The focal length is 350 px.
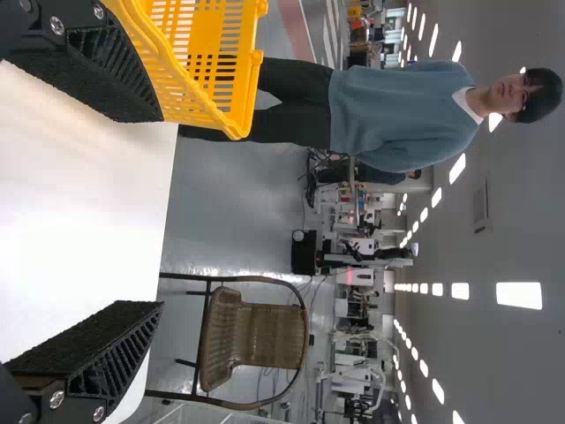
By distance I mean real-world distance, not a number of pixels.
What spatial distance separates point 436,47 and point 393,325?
19.865 feet

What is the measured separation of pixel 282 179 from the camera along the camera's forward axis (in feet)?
13.543

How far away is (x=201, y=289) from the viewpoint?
2.227 meters

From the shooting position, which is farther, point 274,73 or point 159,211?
point 274,73

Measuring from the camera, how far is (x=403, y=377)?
8.047 meters

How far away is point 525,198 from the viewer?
152.01 inches

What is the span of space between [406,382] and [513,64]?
6.971 meters

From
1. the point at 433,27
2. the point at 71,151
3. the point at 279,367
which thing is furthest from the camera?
the point at 433,27

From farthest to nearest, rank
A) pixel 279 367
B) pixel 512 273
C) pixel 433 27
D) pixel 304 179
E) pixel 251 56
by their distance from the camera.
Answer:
pixel 433 27 > pixel 304 179 > pixel 512 273 > pixel 279 367 > pixel 251 56

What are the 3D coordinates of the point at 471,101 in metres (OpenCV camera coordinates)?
(0.732, -0.431, 1.363)

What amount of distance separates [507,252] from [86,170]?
192.34 inches

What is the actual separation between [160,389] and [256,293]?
1.525m

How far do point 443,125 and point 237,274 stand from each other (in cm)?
197.1

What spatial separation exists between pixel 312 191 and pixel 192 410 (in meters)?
3.962

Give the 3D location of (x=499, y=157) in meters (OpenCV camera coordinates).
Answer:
(2.838, -0.699, 4.604)

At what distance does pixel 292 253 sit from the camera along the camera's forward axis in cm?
459.3

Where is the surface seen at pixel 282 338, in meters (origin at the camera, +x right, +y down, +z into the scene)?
(-0.018, 0.672, 1.807)

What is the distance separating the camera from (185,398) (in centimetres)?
141.3

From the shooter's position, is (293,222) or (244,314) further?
(293,222)

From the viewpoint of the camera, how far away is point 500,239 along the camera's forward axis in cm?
445.4

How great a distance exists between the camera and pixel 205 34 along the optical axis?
21.69 inches

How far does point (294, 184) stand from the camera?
4.712 m
